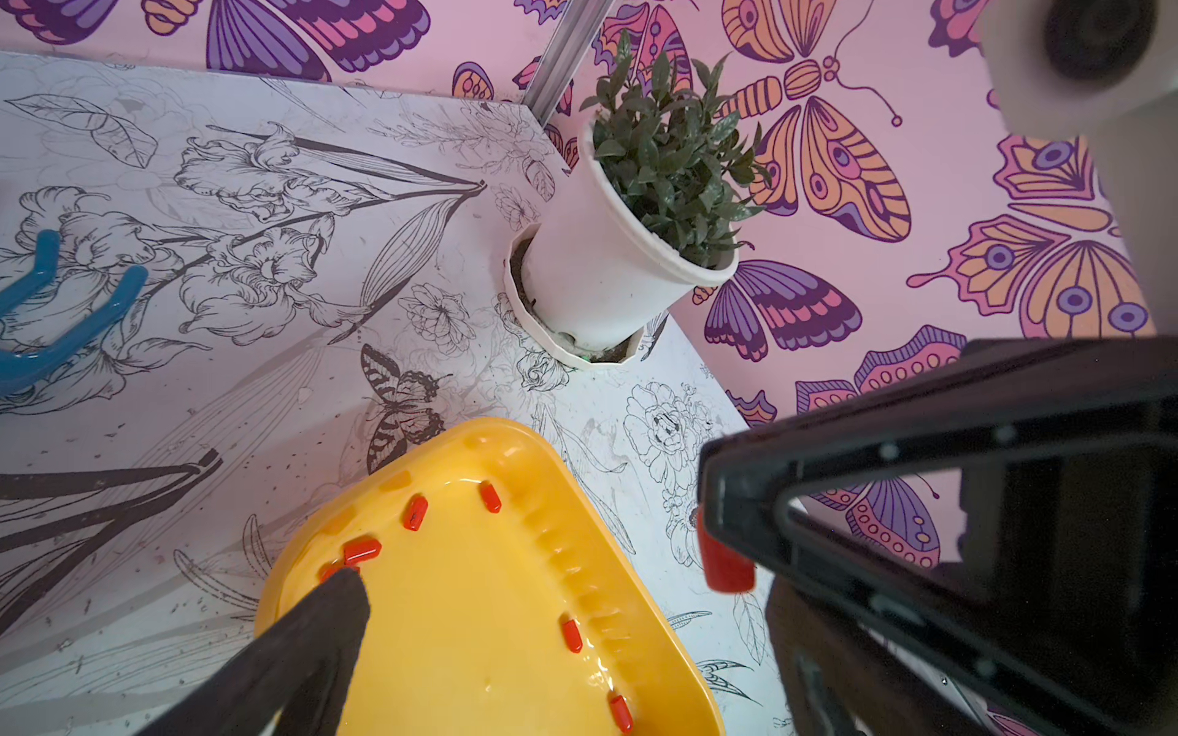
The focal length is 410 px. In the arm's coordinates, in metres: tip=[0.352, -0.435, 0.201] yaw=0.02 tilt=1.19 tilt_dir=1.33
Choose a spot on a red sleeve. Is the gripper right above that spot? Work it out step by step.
Red sleeve: pixel (726, 563)
Spot straight below the gripper: (381, 650)
Error right in the picture ≈ 0.021 m
Error up in the picture ≈ 0.003 m
Picture right, in the arm's axes = (cos(yaw), sin(yaw)) = (cos(0.02), sin(0.02)) = (1.000, 0.020)
Picture up, in the arm's axes = (-sin(yaw), cos(yaw)) = (-0.020, 1.000)
Move = error right × picture right + error up × picture up = 0.021 × (1.000, 0.020) + 0.003 × (-0.020, 1.000) = (0.021, 0.003) m
Goal = tip + move = (0.352, -0.435) + (0.021, 0.003) = (0.373, -0.432) m
Length of the move = √(0.021² + 0.003²) = 0.021 m
Lined up (within 0.02 m)? 0.021 ≥ 0.02, so no
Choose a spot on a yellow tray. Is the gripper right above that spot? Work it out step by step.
Yellow tray: pixel (477, 625)
Spot straight below the gripper: (381, 650)
Error right in the picture ≈ 0.052 m
Error up in the picture ≈ 0.014 m
Picture right, in the arm's axes = (cos(yaw), sin(yaw)) = (cos(0.02), sin(0.02)) = (1.000, 0.020)
Picture up, in the arm's axes = (-sin(yaw), cos(yaw)) = (-0.020, 1.000)
Move = error right × picture right + error up × picture up = 0.052 × (1.000, 0.020) + 0.014 × (-0.020, 1.000) = (0.052, 0.015) m
Goal = tip + move = (0.352, -0.435) + (0.052, 0.015) = (0.404, -0.420) m
Length of the move = √(0.052² + 0.015²) = 0.054 m
Lined up (within 0.02 m)? 0.054 ≥ 0.02, so no
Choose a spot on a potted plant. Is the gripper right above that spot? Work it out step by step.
Potted plant: pixel (664, 152)
Spot straight below the gripper: (381, 650)
Error right in the picture ≈ 0.082 m
Error up in the picture ≈ 0.273 m
Picture right, in the arm's axes = (cos(yaw), sin(yaw)) = (cos(0.02), sin(0.02)) = (1.000, 0.020)
Picture up, in the arm's axes = (-sin(yaw), cos(yaw)) = (-0.020, 1.000)
Move = error right × picture right + error up × picture up = 0.082 × (1.000, 0.020) + 0.273 × (-0.020, 1.000) = (0.077, 0.275) m
Goal = tip + move = (0.352, -0.435) + (0.077, 0.275) = (0.429, -0.160) m
Length of the move = √(0.077² + 0.275²) = 0.286 m
Lined up (within 0.02 m)? 0.286 ≥ 0.02, so no
